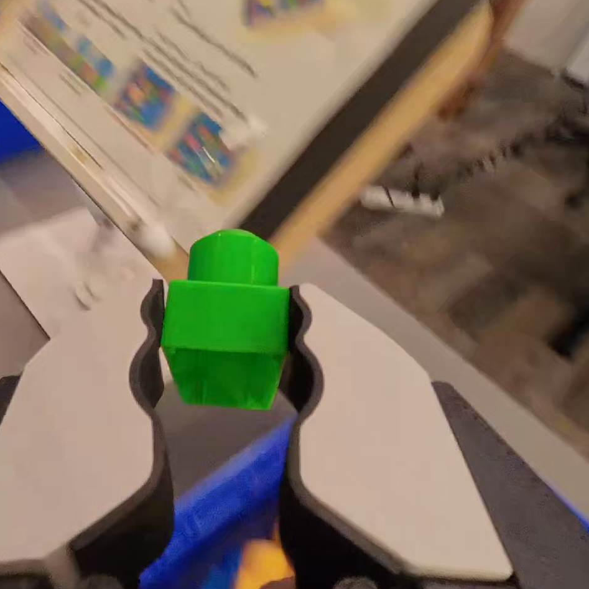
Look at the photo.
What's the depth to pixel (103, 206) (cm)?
29.4 cm
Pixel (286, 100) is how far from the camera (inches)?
11.6 in
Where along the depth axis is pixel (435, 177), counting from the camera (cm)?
235.8 cm
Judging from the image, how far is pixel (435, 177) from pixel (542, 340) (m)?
0.897 m
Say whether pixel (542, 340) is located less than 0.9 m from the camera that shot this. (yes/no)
no
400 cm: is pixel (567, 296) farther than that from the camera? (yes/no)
no
